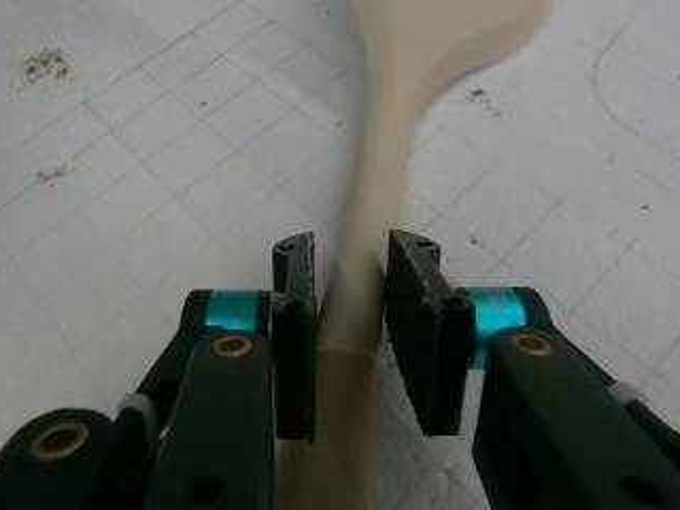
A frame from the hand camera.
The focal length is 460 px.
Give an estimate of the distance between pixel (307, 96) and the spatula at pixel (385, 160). About 3.7 centimeters apart.
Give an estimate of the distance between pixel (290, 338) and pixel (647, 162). About 11.6 centimeters apart.
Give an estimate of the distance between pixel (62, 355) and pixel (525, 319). About 10.8 centimeters apart.
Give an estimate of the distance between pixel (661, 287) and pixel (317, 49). About 12.4 centimeters apart.
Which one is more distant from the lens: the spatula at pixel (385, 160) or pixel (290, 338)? The spatula at pixel (385, 160) lies farther out.
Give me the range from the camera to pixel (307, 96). About 15.0 centimeters from the camera.
